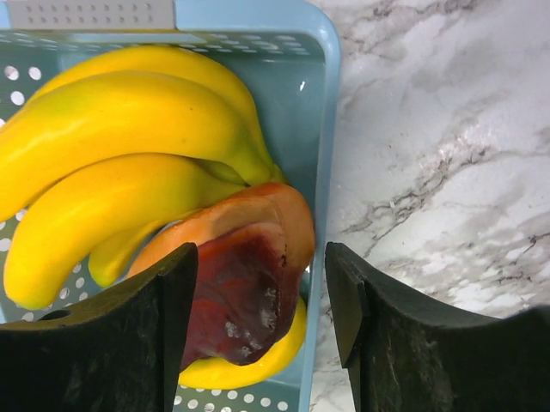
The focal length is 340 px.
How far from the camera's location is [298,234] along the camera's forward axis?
0.16 m

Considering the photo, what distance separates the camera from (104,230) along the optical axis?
6.39 inches

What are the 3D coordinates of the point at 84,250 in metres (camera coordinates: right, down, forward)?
(-0.097, 0.022, 0.170)

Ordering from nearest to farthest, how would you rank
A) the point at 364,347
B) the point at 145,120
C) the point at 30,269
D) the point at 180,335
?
the point at 364,347 → the point at 180,335 → the point at 145,120 → the point at 30,269

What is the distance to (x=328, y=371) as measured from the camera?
28.5 cm

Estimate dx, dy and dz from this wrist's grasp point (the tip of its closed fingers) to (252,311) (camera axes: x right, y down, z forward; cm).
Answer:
(-0.4, 2.9, 0.6)

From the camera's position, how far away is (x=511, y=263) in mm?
219

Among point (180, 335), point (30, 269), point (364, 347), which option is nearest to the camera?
point (364, 347)

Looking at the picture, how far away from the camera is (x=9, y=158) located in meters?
0.15

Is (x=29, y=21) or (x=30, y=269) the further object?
(x=30, y=269)

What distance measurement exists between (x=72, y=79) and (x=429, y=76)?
0.628 feet

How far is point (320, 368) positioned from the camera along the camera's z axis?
287 mm

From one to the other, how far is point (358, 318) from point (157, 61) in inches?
5.58

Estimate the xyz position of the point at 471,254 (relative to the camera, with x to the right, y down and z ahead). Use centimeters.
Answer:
(12.9, 3.1, 22.3)

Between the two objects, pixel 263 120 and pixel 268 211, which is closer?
pixel 268 211

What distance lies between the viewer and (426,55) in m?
0.19

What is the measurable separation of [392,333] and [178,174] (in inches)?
4.81

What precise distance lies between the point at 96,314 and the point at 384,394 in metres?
0.07

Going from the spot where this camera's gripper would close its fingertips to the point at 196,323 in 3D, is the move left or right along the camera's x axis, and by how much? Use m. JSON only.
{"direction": "left", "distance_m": 0.034}

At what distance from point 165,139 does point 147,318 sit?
0.08m

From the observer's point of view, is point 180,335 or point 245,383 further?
point 245,383

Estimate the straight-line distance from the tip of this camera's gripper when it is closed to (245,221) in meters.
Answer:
0.02

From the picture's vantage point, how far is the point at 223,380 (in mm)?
263

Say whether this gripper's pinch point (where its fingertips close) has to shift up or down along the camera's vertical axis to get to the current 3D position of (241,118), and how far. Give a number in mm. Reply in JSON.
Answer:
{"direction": "up", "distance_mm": 62}

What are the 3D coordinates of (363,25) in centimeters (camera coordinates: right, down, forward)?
(4.9, -10.4, 19.1)

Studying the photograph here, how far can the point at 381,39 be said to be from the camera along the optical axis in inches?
7.53

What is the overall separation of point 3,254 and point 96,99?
14.7 cm
